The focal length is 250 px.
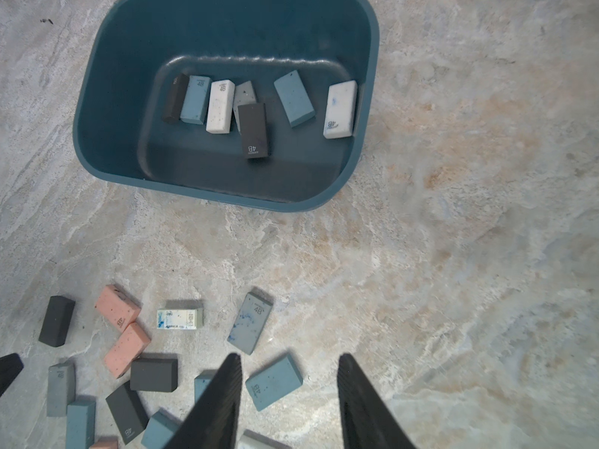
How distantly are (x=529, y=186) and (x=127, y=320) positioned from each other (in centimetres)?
37.0

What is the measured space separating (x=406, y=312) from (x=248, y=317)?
0.13 meters

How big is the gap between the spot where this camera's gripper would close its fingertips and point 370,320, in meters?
0.14

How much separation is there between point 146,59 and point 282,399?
335 millimetres

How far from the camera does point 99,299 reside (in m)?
0.25

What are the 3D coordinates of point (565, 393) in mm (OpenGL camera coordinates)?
(189, -112, -186)

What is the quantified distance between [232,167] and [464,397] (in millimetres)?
265

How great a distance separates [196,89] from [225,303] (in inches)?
7.96

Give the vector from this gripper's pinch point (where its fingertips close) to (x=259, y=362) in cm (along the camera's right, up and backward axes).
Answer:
(-3.4, -6.4, -12.9)

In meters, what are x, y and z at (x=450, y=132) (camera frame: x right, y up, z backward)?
(0.129, 0.074, -0.221)

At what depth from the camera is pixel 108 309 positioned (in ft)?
0.81

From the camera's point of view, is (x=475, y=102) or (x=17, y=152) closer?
(x=475, y=102)

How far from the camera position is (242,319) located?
0.22m

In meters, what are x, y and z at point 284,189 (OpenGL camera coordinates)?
(-0.015, 0.031, -0.237)

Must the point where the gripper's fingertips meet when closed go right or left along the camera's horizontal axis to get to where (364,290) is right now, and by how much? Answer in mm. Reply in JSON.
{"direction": "right", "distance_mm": 57}

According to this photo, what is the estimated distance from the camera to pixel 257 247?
238mm

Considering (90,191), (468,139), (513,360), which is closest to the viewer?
(513,360)

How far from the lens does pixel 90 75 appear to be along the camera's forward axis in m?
0.22

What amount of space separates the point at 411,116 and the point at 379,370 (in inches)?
8.08

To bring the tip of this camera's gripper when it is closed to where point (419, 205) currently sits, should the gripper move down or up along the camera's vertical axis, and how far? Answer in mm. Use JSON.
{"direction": "up", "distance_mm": 66}

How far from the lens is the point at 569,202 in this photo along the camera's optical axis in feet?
0.66

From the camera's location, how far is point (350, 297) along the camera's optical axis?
0.22 metres

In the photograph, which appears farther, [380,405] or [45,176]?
[45,176]

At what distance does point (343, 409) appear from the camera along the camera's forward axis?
87 mm

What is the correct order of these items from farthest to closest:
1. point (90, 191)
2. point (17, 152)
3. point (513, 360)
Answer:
point (17, 152)
point (90, 191)
point (513, 360)

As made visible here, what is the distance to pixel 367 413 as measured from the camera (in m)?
0.07
